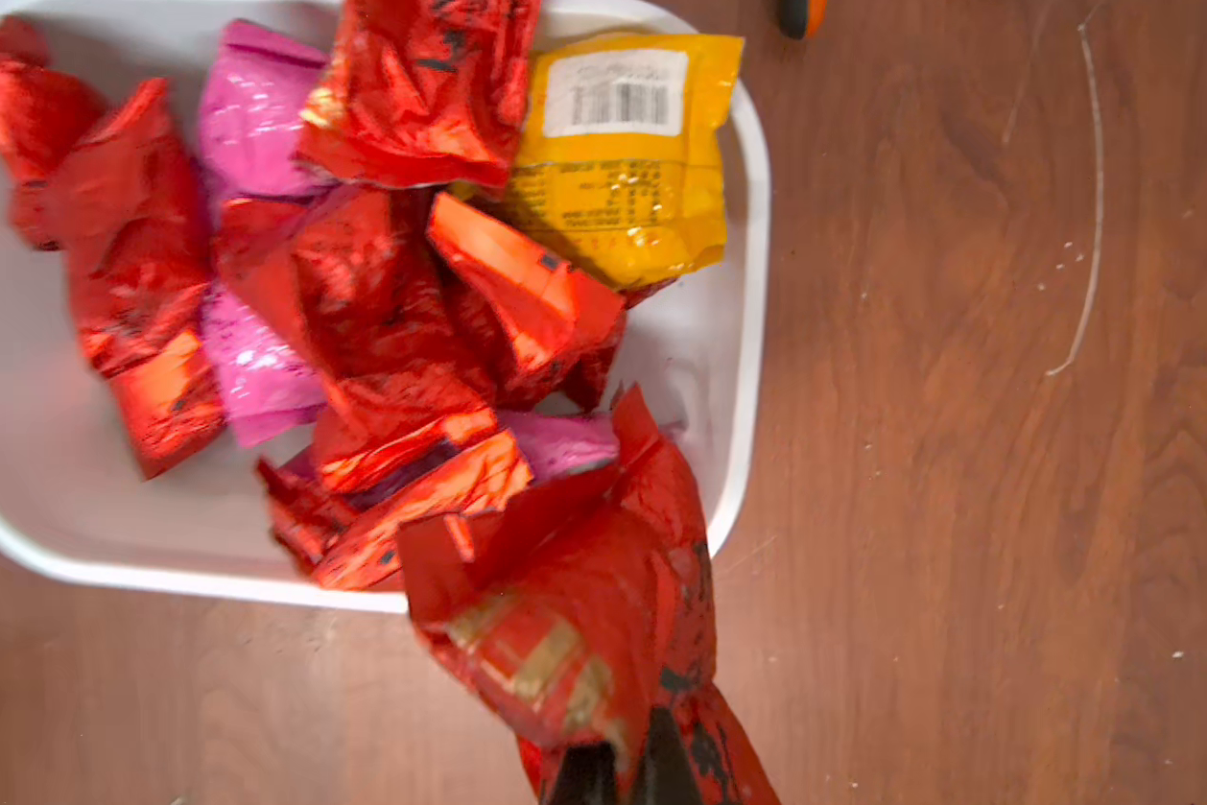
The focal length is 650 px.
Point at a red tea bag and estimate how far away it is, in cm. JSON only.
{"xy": [418, 105], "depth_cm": 16.2}
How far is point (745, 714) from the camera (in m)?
0.255
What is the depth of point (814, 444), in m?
0.244
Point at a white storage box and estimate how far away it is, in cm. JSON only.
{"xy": [28, 445], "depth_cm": 21.2}
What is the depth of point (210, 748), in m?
0.264
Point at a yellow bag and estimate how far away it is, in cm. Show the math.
Position in the image: (616, 177)
Edges: (519, 150), (721, 166)
Span in pixels = √((721 − 519)² + (166 − 150)²) = 203 px
Real span ≈ 5.4 cm
Depth = focal length × real span ÷ span in pixels = 650 × 5.4 ÷ 203 = 17.3 cm
